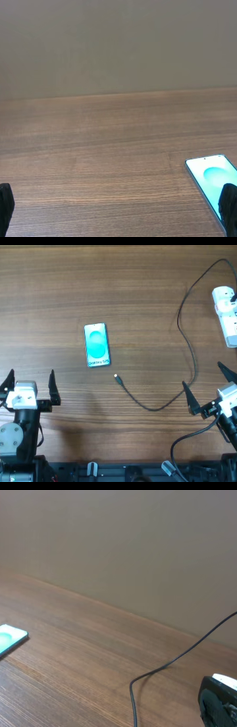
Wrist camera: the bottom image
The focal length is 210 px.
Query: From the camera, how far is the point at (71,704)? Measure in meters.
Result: About 0.307 m.
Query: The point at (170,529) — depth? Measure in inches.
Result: About 22.0 in.
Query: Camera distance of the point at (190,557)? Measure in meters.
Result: About 0.561 m.
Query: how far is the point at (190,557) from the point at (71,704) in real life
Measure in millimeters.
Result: About 447 mm.
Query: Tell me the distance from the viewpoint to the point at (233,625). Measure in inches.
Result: About 22.6 in.
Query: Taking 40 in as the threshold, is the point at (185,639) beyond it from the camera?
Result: No.
